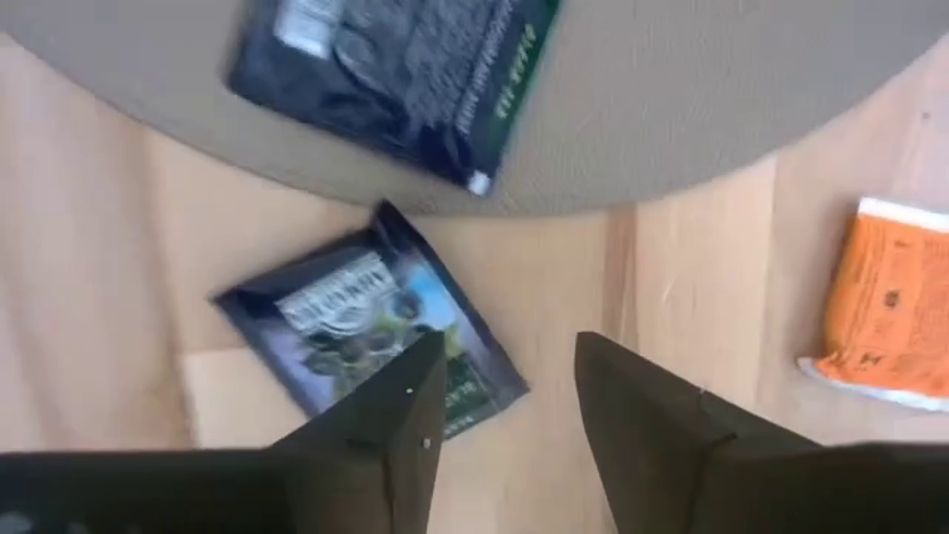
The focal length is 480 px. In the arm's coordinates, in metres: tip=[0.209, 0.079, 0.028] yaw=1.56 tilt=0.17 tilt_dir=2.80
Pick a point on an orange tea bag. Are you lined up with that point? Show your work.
Orange tea bag: pixel (884, 361)
Where the gripper would land: (498, 305)
Offset right in the picture ≈ 0.130 m
Offset up in the picture ≈ -0.021 m
Picture right, in the arm's axes = (cos(yaw), sin(yaw)) = (cos(1.56), sin(1.56)) = (0.011, 1.000)
Picture up, in the arm's axes = (-sin(yaw), cos(yaw)) = (-1.000, 0.011)
Move = offset right × picture right + offset up × picture up = 0.130 × (0.011, 1.000) + (-0.021) × (-1.000, 0.011) = (0.022, 0.130) m
Goal = tip + move = (0.209, 0.079) + (0.022, 0.130) = (0.231, 0.209) m
Length of the move = √(0.022² + 0.130²) = 0.132 m
Lined up (within 0.02 m)? 0.132 ≥ 0.02, so no
